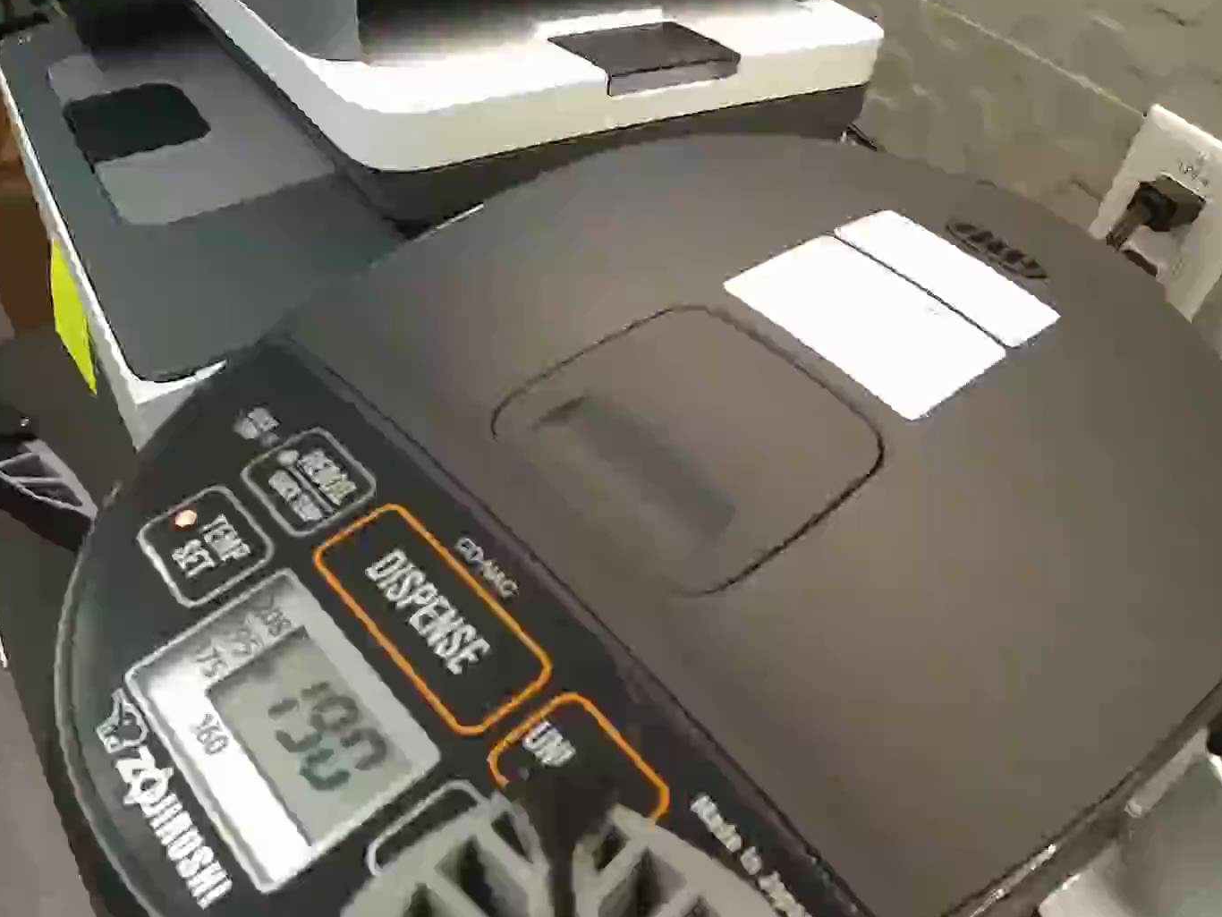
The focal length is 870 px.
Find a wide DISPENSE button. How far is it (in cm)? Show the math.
Position in the image: (421, 604)
Edges: (386, 653), (475, 577)
Size in pixels = sqrt((475 - 386)^2 + (653 - 577)^2) = 117 px
Actual size ≈ 1.9 cm
Depth = focal length * actual size / size in pixels = 870 * 1.9 / 117 = 14.1 cm
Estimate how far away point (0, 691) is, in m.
1.416
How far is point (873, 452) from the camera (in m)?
0.162
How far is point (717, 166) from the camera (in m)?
0.229
